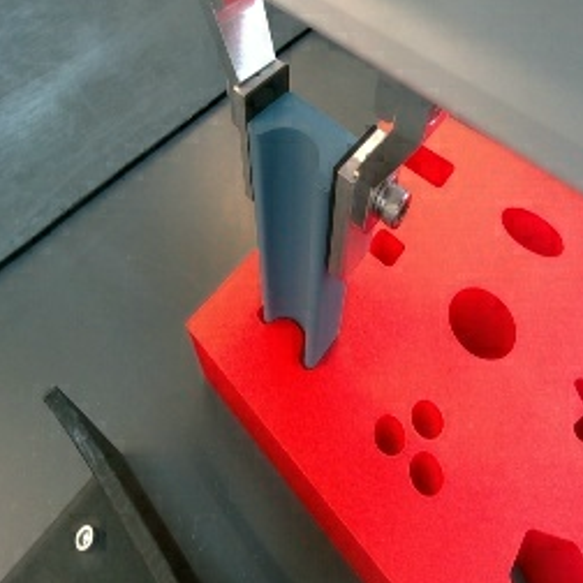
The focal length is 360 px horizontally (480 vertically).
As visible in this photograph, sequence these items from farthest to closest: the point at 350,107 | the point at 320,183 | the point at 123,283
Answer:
the point at 350,107
the point at 123,283
the point at 320,183

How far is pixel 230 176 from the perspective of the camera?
0.325 metres

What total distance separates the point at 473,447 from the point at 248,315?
12.2 cm

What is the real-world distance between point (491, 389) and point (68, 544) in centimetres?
22.8

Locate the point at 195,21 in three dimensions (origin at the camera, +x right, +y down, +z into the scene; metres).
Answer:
(-0.098, -0.206, 0.363)

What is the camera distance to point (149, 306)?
26.4 centimetres

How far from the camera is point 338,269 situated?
13.1cm

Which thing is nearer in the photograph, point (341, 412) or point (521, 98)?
point (521, 98)

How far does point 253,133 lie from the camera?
0.424 feet

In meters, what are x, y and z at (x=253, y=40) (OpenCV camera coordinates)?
(-0.013, -0.065, 0.123)

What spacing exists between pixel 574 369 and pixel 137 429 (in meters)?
0.247

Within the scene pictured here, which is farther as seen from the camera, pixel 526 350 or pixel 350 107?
pixel 350 107

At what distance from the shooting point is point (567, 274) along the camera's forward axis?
0.211m

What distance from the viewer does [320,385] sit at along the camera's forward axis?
0.183 metres

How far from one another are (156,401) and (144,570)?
7.5cm

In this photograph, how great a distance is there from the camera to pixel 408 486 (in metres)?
0.161

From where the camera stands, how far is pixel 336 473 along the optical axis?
0.538ft

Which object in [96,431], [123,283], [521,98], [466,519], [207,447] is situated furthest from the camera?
[123,283]

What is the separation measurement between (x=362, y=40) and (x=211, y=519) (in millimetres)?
193

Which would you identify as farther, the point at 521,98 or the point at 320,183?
the point at 320,183

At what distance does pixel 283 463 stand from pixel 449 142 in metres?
0.207

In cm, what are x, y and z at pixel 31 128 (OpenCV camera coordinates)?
(-21.7, -10.2, 29.4)

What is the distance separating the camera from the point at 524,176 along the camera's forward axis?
248 millimetres
